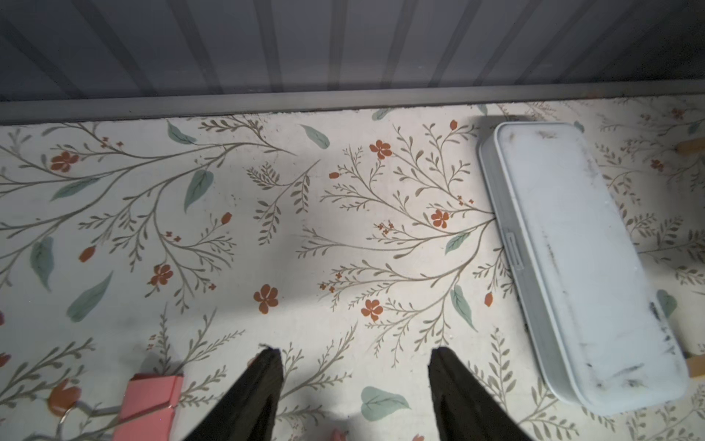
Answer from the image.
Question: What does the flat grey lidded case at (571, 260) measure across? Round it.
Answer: about 9 centimeters

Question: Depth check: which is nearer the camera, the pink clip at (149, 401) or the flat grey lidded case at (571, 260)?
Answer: the pink clip

